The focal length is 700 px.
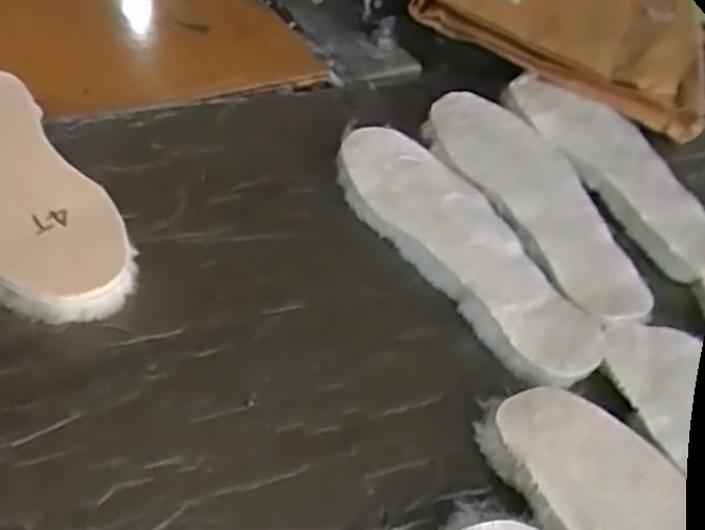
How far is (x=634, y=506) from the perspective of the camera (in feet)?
1.20

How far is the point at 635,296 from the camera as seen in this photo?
1.555 ft

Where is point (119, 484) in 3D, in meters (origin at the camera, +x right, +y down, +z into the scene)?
(-0.119, 0.112, 0.355)

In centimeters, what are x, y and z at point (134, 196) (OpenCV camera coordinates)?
(-15.9, -5.0, 50.7)

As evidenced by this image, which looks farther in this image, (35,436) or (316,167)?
(316,167)

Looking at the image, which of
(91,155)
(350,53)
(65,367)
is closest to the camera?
(65,367)

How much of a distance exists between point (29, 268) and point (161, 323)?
83 mm

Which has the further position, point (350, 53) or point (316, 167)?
point (350, 53)

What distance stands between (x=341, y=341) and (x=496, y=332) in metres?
0.10

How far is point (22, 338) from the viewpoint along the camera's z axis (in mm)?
410

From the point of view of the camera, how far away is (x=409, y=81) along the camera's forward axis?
0.67 metres

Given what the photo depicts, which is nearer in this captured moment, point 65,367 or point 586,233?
point 65,367

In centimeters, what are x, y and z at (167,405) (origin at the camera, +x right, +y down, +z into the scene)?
(-10.4, 7.9, 39.3)

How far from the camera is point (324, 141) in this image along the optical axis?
567 mm

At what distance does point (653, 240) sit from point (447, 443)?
242 millimetres

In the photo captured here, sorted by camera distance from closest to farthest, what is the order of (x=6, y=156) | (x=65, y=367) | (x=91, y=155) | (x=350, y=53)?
1. (x=65, y=367)
2. (x=6, y=156)
3. (x=91, y=155)
4. (x=350, y=53)

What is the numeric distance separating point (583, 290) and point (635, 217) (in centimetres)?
9.7

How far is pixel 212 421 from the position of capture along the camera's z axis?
1.274ft

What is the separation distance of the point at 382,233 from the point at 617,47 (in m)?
0.34

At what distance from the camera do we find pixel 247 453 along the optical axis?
378 millimetres

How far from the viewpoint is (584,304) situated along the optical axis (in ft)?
1.52

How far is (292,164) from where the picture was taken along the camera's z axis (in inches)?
21.70

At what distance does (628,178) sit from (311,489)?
1.187 feet
